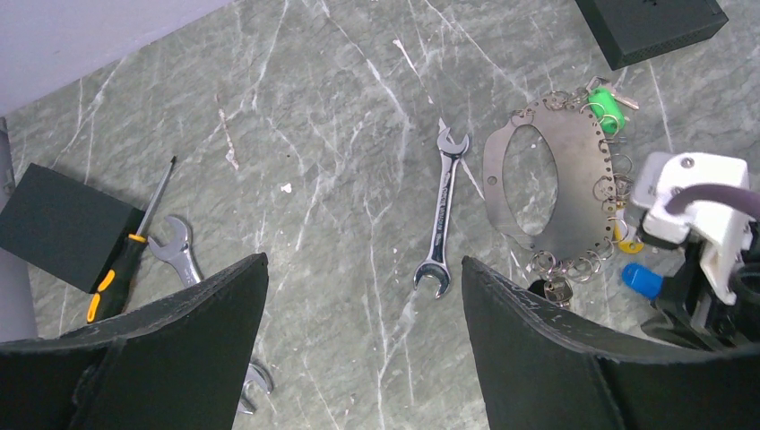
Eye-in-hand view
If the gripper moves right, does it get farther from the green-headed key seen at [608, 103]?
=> nope
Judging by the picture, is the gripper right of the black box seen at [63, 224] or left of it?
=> right
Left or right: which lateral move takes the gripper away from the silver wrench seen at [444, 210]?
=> left
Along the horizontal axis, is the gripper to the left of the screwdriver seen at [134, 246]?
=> nope
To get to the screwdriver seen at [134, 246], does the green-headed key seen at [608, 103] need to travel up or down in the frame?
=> down
